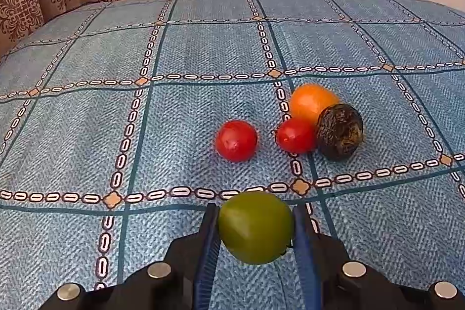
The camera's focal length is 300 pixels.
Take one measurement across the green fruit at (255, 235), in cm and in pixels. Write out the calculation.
True size ≈ 2.9 cm
Endpoints: (255, 191), (255, 264)
Apparent size = 264 − 191 = 73 px
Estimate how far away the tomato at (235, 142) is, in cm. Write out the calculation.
True size ≈ 2.9 cm
Endpoints: (229, 161), (243, 120)
Apparent size = √((243 − 229)² + (161 − 120)²) = 43 px
Distance from the camera = focal length × true size ÷ apparent size = 300 × 2.9 ÷ 43 = 20.2 cm
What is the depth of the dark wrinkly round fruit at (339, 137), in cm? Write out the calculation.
True size ≈ 3.9 cm
Endpoints: (339, 103), (339, 160)
Apparent size = 160 − 103 = 57 px
Distance from the camera = focal length × true size ÷ apparent size = 300 × 3.9 ÷ 57 = 20.5 cm
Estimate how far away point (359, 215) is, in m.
0.182
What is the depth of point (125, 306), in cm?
6.2
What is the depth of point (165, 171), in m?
0.198
